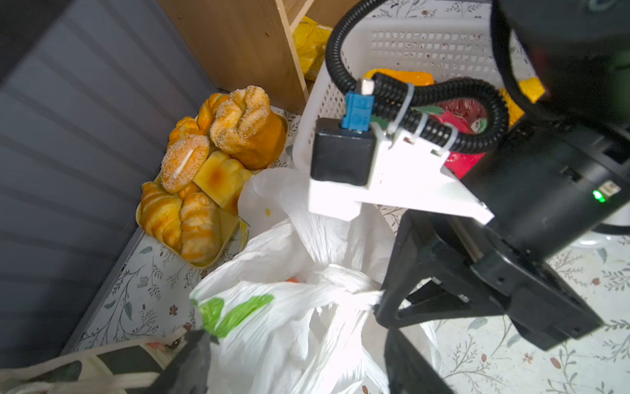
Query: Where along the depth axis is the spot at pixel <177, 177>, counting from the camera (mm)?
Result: 441 mm, roughly.
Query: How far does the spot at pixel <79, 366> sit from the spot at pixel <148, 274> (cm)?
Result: Just about 22.1 cm.
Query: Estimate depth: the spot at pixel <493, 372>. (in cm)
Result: Approximately 33.4 cm.
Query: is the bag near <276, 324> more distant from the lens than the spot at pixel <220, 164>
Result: No
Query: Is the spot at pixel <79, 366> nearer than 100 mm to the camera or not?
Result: No
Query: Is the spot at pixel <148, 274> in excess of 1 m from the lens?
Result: No
